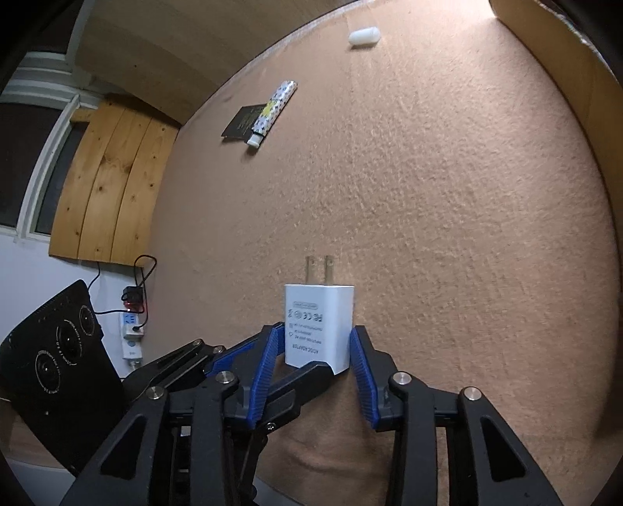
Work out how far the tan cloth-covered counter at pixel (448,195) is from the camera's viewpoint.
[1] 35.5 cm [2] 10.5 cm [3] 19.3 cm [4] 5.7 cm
[2] 10.5 cm
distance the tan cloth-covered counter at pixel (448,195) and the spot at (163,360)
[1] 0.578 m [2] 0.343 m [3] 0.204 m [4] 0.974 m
[3] 0.204 m
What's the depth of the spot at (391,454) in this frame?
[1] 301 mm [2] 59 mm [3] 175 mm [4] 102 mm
[4] 102 mm
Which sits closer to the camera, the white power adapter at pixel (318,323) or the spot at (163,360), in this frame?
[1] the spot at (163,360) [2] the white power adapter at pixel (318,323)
[2] the white power adapter at pixel (318,323)
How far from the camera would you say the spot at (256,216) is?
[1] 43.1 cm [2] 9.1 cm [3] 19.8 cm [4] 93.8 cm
[3] 19.8 cm
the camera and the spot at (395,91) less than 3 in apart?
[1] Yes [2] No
[2] No
